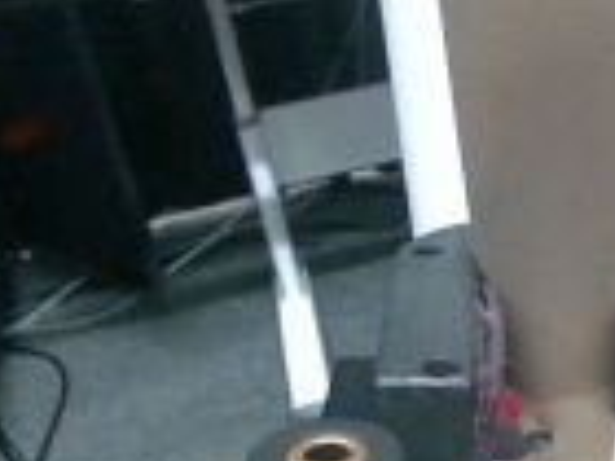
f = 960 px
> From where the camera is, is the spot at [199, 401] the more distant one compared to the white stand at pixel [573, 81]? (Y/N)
Y
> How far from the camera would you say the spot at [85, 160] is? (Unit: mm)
1753 mm
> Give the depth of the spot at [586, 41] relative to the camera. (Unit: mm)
70 mm
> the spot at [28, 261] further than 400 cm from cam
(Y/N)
N
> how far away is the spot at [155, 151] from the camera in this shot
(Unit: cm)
210.8 cm
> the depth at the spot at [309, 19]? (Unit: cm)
170.9 cm
